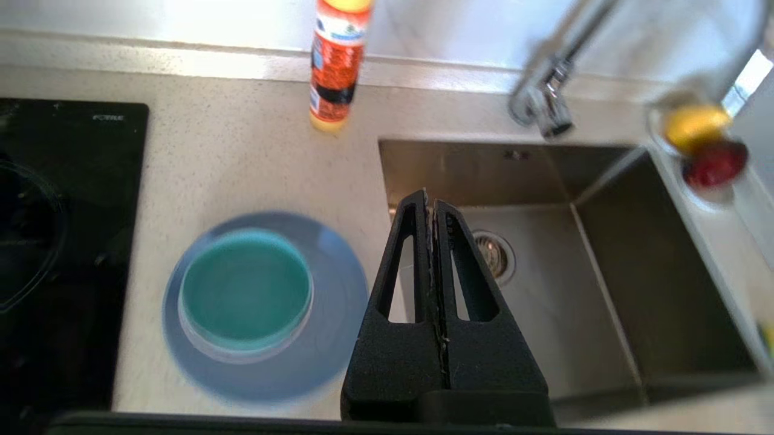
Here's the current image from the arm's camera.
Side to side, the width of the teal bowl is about 0.134 meters.
